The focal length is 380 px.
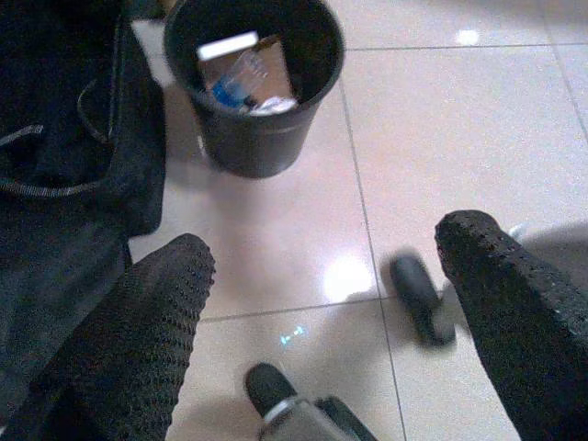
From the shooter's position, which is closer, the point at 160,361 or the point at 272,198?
the point at 160,361

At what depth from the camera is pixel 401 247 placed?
702 millimetres

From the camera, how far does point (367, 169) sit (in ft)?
2.405

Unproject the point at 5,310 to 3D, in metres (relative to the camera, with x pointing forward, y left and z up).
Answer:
(0.491, 0.386, -0.122)

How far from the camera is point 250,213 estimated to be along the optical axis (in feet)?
2.281

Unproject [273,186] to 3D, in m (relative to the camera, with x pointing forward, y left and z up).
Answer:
(0.710, 0.043, 0.064)

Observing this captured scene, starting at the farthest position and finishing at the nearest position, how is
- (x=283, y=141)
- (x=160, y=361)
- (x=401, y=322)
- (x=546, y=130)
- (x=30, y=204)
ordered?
(x=546, y=130)
(x=401, y=322)
(x=283, y=141)
(x=30, y=204)
(x=160, y=361)

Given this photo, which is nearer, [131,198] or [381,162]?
[131,198]

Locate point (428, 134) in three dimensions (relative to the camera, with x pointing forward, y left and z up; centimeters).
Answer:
(76.2, -27.3, 17.5)

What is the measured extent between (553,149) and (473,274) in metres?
0.876

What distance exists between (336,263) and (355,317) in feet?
0.335

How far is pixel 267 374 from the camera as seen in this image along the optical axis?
1.999 ft

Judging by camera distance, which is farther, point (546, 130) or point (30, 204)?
point (546, 130)

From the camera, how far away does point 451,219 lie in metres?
0.100

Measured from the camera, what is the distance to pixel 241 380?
0.622 meters

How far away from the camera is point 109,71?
551 millimetres

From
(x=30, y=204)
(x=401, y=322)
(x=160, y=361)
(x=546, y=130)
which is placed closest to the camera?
(x=160, y=361)

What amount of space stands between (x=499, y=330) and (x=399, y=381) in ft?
2.065

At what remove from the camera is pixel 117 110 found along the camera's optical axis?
0.502 m

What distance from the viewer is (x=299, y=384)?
24.61 inches

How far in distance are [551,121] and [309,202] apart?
0.567 metres

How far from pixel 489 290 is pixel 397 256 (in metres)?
0.632

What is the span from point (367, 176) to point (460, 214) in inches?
25.38
